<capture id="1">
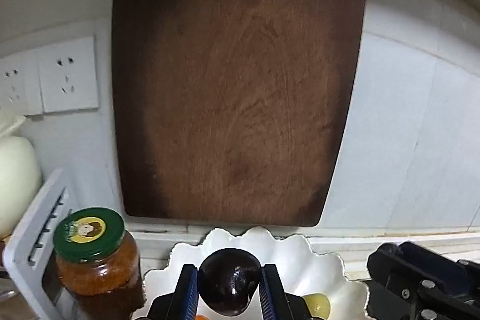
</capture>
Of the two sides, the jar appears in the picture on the left.
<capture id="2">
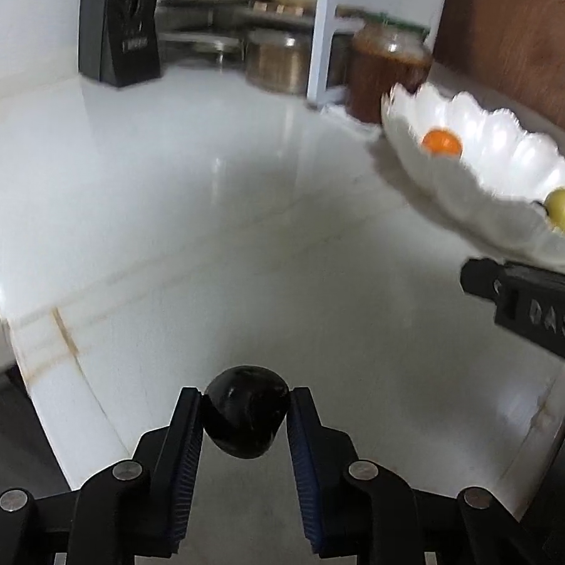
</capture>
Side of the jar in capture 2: right.
